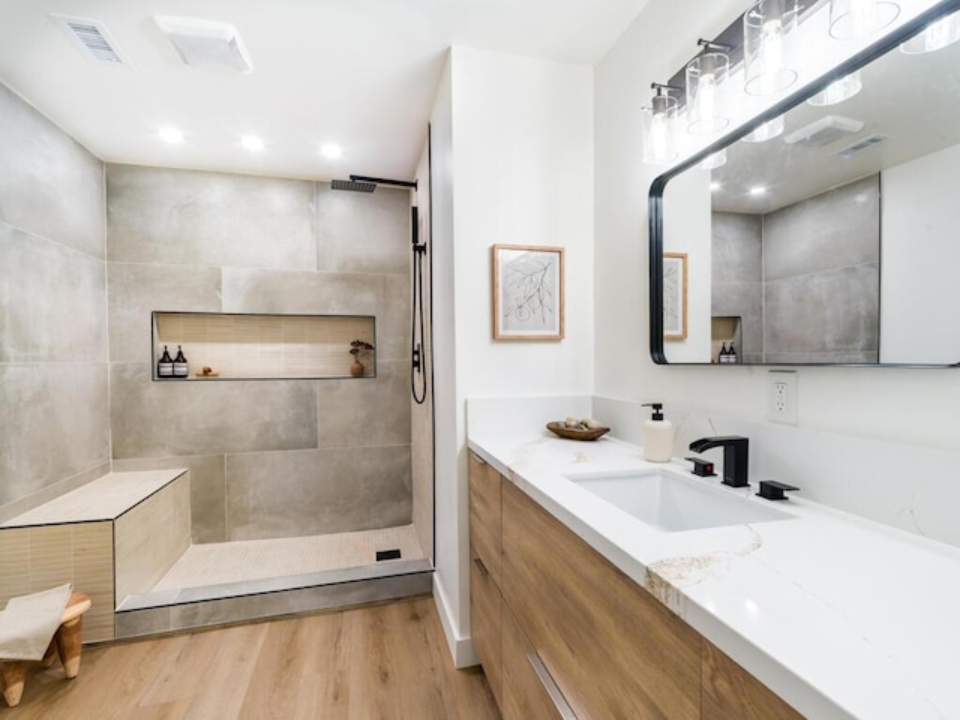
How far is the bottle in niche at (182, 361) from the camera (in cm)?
302.7
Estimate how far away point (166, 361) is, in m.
2.998
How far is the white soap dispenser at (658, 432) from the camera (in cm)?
139.0
